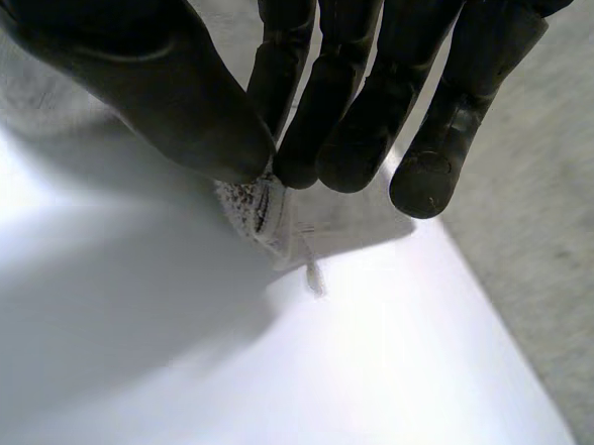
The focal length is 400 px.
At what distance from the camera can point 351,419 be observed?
0.253 meters

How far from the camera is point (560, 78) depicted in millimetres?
452

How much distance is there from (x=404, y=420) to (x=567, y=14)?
0.460 m

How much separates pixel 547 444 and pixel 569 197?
0.282m

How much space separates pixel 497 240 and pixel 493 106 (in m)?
0.173

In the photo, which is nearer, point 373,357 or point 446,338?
point 373,357

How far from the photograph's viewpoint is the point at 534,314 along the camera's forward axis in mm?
516

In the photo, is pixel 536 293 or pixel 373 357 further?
pixel 536 293

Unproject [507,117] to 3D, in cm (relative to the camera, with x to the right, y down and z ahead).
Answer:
(26.0, -13.0, 48.9)

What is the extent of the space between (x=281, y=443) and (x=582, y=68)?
0.491 meters

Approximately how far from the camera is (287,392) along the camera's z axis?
0.235m

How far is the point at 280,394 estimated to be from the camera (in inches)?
9.11

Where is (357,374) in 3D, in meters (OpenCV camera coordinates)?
(0.042, 0.106, 0.278)

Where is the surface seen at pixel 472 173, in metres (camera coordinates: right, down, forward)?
(0.231, -0.065, 0.524)

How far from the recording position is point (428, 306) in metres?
0.407

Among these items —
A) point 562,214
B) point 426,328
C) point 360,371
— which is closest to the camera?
point 360,371

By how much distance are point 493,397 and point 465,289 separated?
0.448 ft

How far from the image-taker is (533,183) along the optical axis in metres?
0.487

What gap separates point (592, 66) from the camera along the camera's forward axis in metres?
0.434

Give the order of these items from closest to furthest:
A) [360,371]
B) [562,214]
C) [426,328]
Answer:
1. [360,371]
2. [426,328]
3. [562,214]

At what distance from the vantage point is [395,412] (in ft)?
0.924

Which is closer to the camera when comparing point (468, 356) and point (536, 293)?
point (468, 356)

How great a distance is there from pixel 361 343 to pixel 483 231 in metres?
0.315
